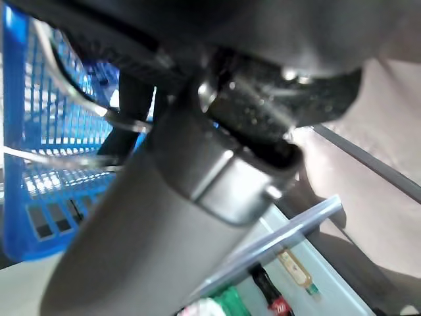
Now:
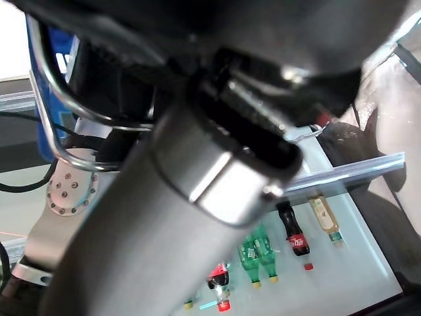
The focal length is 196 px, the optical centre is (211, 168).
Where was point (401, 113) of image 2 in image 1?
[322, 162]
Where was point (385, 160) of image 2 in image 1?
[326, 204]
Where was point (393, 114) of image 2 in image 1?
[316, 164]
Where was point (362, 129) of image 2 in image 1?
[297, 179]
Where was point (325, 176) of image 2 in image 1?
[286, 229]
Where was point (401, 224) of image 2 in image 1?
[358, 257]
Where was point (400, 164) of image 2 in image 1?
[339, 205]
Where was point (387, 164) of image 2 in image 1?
[329, 208]
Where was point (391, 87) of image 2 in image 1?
[307, 144]
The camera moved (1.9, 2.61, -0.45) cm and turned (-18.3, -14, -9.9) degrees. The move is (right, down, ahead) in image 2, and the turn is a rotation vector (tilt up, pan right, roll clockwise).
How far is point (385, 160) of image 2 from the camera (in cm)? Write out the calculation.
In image 1: (326, 204)
Lens distortion: small
Without the rotation = (326, 204) rotated by (18.3, 14, 9.9) degrees = (394, 169)
Shift in x = 394 - 385 = 9 px, too small to triangulate
Estimated depth ≈ 58.5 cm
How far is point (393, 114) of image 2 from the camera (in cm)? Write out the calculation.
In image 1: (316, 164)
Lens distortion: small
Without the rotation = (316, 164) rotated by (18.3, 14, 9.9) degrees = (401, 120)
Shift in x = 401 - 393 = 8 px, too small to triangulate
Estimated depth ≈ 74.7 cm
